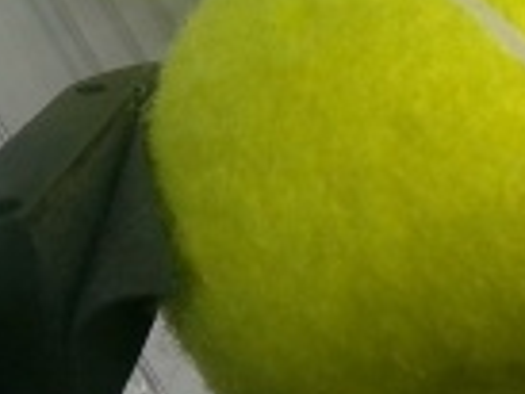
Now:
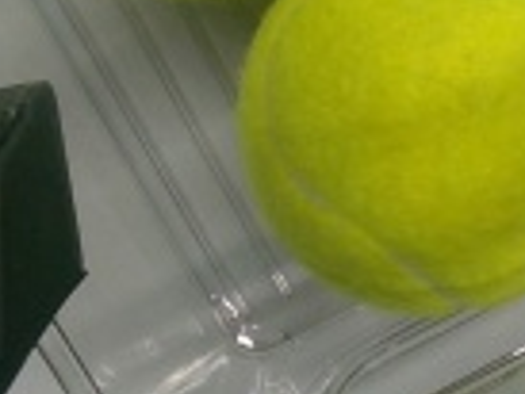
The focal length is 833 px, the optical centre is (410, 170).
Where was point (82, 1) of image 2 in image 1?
[69, 0]
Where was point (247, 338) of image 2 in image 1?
hidden
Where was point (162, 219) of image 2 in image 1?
hidden
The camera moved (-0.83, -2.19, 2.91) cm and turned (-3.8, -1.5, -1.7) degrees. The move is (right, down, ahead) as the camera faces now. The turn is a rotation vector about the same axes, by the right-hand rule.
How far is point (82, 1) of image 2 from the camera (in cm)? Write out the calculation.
In image 1: (69, 0)
Lens distortion: small
Without the rotation = (69, 0) rotated by (3.8, 1.5, 1.7) degrees = (95, -66)
Disparity in y = -66 - 1 = -67 px
Pixels from centre = -66 - 170 = -236 px
Depth = (focal length · move down - pixels from centre · move ahead) / disparity = (833 · (-2.19) - (-236) · 2.91) / (-67) = (-1824.27 - (-686.76)) / (-67) = -1137.51 / (-67) = 17.0 cm
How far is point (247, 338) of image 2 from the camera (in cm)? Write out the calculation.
In image 1: hidden, so can't triangulate
Estimated depth ≈ 18.4 cm
